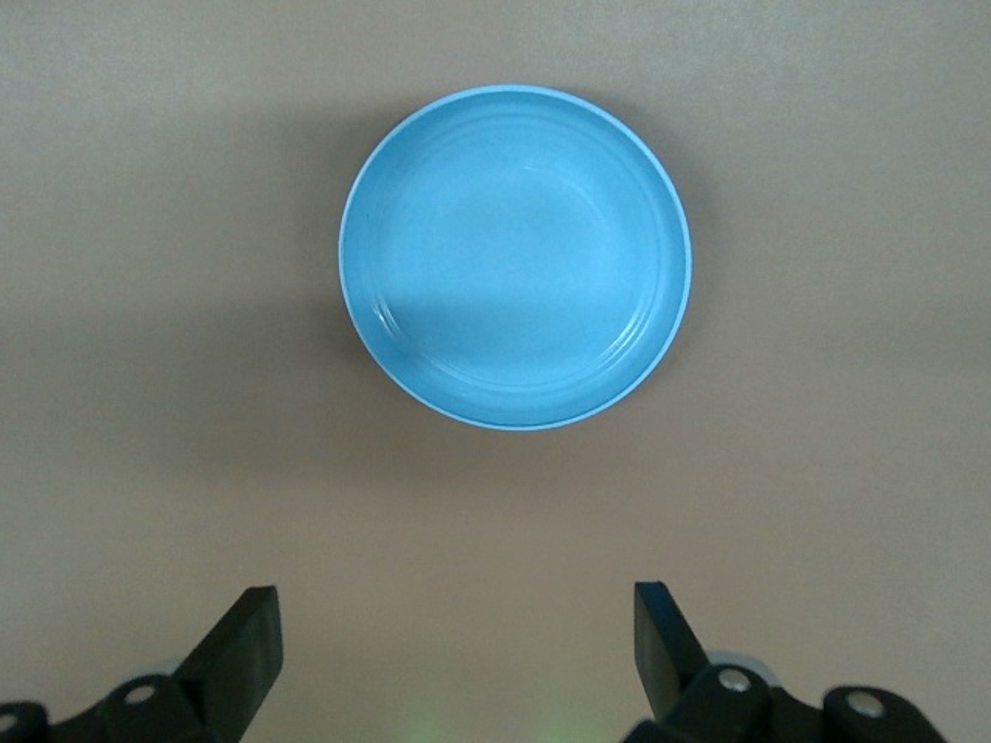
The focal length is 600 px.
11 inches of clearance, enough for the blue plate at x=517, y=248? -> Yes
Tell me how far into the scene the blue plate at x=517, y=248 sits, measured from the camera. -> 348 millimetres
